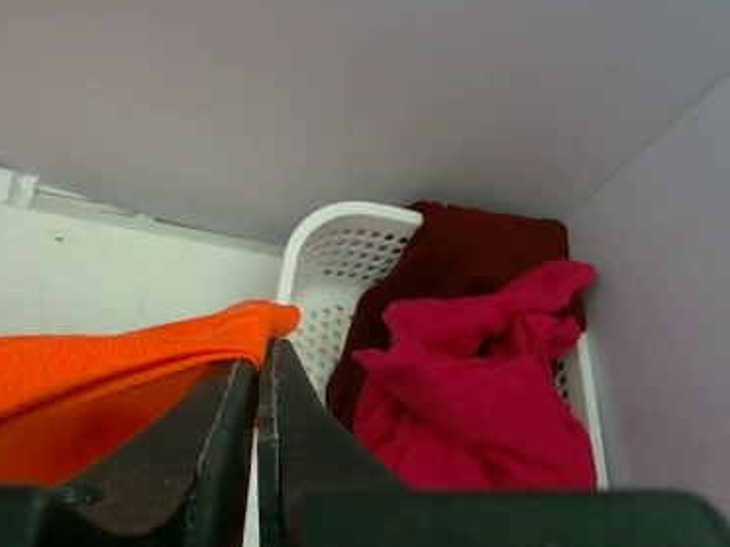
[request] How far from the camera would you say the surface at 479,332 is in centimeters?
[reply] 53.0
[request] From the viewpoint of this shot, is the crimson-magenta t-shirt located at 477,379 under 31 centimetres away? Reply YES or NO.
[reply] NO
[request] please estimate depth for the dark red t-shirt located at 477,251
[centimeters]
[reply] 58.1
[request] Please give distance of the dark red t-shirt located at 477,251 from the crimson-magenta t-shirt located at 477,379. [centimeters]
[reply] 12.2
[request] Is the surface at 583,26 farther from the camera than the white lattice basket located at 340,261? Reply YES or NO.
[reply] NO
